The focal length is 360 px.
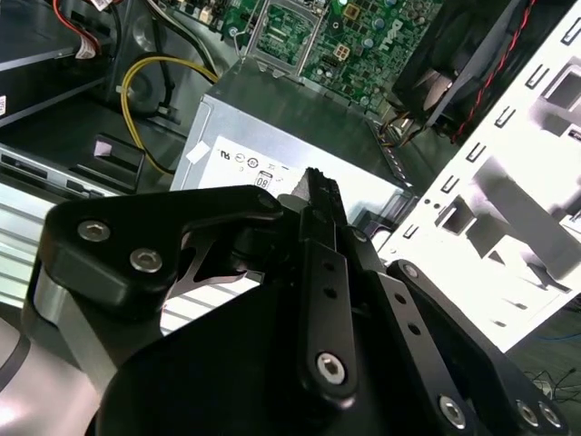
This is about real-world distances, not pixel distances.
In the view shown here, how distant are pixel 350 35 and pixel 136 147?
0.664 ft

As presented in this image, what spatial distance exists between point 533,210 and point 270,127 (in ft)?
0.906

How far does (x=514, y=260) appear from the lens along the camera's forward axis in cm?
44.3

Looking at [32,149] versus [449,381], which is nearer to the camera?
[449,381]

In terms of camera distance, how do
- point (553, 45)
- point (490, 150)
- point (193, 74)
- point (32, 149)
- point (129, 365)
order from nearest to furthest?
point (129, 365) → point (553, 45) → point (490, 150) → point (32, 149) → point (193, 74)

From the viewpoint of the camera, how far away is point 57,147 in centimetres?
24.3

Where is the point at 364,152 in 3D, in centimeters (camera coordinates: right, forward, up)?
(5.2, 24.9, 4.4)

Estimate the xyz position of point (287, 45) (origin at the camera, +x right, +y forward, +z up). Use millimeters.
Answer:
(-2, 311, 148)

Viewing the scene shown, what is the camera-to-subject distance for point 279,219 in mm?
116

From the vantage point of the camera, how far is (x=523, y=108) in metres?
0.181

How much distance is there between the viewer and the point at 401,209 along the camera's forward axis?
0.230 meters

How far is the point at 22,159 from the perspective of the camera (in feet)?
0.701

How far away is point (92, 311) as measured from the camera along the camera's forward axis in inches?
2.78

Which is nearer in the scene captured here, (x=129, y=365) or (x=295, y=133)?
(x=129, y=365)

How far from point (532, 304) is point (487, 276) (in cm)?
9.2

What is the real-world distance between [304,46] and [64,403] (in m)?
0.443

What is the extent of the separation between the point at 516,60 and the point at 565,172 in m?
0.271

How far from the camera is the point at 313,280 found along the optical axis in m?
0.083

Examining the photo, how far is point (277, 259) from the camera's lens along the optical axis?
114 mm

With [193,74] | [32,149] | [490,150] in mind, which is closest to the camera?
[490,150]

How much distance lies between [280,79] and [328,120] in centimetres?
7.0

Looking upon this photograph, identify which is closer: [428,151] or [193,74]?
[428,151]

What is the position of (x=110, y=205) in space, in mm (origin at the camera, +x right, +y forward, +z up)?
(-42, 84, 2)
